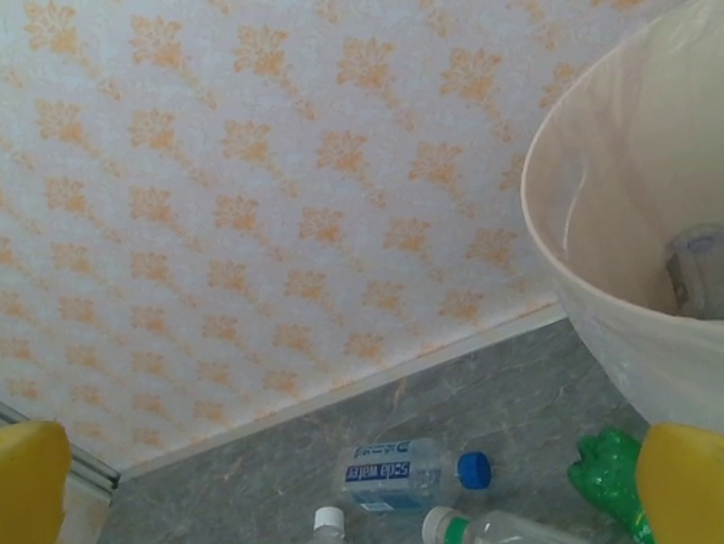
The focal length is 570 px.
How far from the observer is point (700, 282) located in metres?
0.402

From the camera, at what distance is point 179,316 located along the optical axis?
2.388 feet

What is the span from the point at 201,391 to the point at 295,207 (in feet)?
1.214

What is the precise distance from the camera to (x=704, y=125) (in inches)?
15.26

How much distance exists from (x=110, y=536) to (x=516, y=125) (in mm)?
824

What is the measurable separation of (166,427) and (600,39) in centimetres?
80.2

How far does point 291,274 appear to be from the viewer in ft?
2.200

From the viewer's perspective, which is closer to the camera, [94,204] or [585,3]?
[585,3]

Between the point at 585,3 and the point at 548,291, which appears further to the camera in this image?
the point at 548,291

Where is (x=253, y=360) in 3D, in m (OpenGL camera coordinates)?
(-0.149, -0.121, -0.779)

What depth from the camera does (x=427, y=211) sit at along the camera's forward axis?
0.600 meters

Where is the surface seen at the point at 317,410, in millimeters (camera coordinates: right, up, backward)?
(-61, -185, -775)

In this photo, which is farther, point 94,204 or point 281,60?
point 94,204

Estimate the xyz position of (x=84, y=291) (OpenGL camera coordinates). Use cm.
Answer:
(-35.1, -2.4, -70.8)

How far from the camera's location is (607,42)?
1.546 ft

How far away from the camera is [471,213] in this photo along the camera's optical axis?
598 mm

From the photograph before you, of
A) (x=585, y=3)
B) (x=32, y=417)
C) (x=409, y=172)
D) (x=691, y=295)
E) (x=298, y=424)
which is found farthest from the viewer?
(x=32, y=417)

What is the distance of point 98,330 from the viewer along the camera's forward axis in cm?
75.6

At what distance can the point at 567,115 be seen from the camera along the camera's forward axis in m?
0.358

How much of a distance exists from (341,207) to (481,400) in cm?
25.9

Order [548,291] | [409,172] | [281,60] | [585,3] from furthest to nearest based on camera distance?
[548,291] → [409,172] → [281,60] → [585,3]

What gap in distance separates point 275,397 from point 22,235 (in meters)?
0.395

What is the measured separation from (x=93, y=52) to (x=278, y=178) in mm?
207
